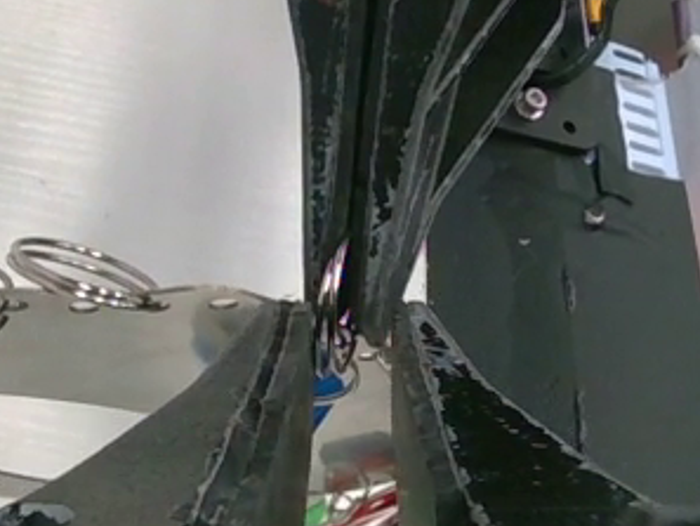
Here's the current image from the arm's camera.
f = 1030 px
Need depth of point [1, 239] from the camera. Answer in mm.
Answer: I'd estimate 329 millimeters.
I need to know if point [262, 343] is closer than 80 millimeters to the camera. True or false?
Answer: false
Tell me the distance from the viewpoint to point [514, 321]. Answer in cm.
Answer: Estimated at 39.0 centimeters.
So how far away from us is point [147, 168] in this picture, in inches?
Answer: 14.1 inches, roughly.
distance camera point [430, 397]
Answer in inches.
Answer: Roughly 4.1 inches.
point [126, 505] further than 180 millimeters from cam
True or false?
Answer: false
